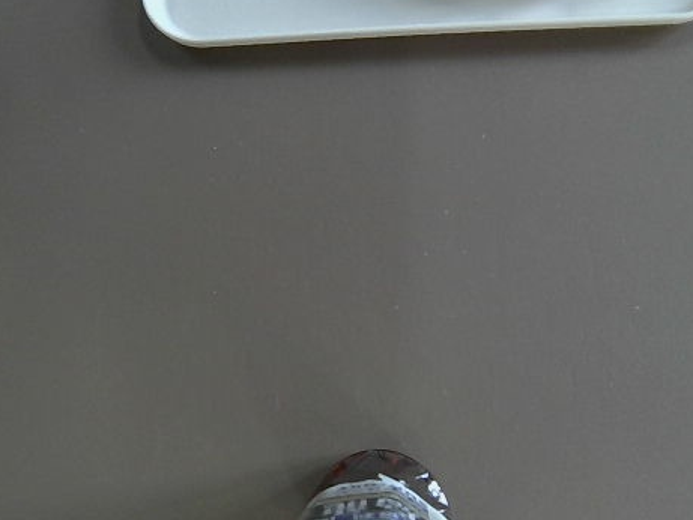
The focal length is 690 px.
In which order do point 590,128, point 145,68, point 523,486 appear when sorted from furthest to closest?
point 145,68, point 590,128, point 523,486

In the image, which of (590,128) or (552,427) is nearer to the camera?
(552,427)

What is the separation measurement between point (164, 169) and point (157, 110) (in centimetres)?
3.4

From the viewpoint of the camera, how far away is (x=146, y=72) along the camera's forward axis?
1.255ft

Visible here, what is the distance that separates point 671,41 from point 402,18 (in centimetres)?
13.4

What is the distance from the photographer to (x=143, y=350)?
0.36 metres

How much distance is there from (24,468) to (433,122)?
279 millimetres

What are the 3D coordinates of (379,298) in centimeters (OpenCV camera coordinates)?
(1.7, 1.9, 35.2)

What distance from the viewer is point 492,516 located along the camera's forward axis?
330 mm

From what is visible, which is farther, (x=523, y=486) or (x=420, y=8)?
(x=420, y=8)

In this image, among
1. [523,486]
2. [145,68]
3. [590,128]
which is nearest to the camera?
[523,486]

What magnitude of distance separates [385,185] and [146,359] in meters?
0.15

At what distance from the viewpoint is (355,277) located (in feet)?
1.16

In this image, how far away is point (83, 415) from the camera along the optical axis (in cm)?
35.3

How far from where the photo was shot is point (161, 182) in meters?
0.37

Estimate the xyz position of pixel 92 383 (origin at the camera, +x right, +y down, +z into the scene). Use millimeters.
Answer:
(-133, 65, 356)

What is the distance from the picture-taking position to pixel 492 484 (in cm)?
33.3

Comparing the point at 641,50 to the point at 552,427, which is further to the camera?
the point at 641,50

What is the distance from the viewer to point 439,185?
359 millimetres

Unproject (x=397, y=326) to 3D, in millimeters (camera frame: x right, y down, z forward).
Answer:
(25, 34, 349)

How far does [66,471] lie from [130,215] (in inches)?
5.44

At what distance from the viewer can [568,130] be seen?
0.36 meters

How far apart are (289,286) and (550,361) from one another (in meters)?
0.13
